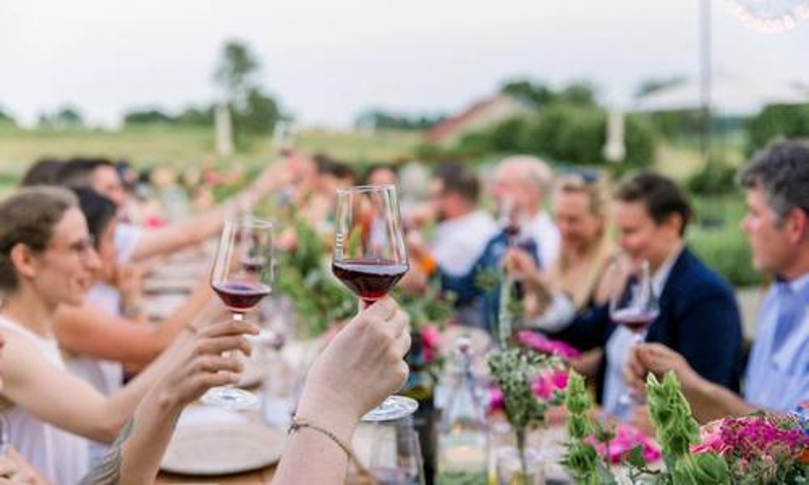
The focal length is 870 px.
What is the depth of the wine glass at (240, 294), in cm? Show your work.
Opposite edges: (252, 215), (225, 408)
True size: about 32.4 cm
Apparent size = sqrt((252 - 225)^2 + (408 - 215)^2) = 195 px
Distance = focal length * true size / apparent size = 870 * 32.4 / 195 = 144.6 cm
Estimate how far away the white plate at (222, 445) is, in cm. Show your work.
Opposite edges: (166, 450), (282, 446)
True size: about 27.0 cm
Apparent size = sqrt((282 - 166)^2 + (450 - 446)^2) = 116 px
Distance = focal length * true size / apparent size = 870 * 27.0 / 116 = 202.5 cm
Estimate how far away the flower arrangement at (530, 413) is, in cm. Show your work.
Opposite edges: (491, 354), (528, 482)
True size: about 24.8 cm
Apparent size = sqrt((528 - 491)^2 + (482 - 354)^2) = 133 px
Distance = focal length * true size / apparent size = 870 * 24.8 / 133 = 162.2 cm
